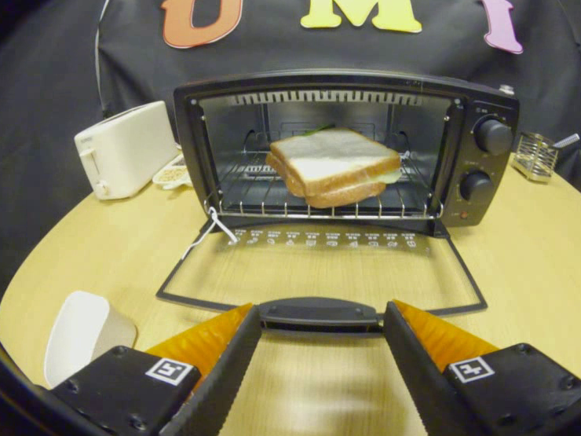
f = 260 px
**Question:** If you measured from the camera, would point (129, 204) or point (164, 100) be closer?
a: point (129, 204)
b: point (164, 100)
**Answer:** a

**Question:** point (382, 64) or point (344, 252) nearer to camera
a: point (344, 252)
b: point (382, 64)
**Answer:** a

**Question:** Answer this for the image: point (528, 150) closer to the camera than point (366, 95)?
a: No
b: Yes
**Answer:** a

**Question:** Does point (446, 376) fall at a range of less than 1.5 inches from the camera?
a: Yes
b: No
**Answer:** b

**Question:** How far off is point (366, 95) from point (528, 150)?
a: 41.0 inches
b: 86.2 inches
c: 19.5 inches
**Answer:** c

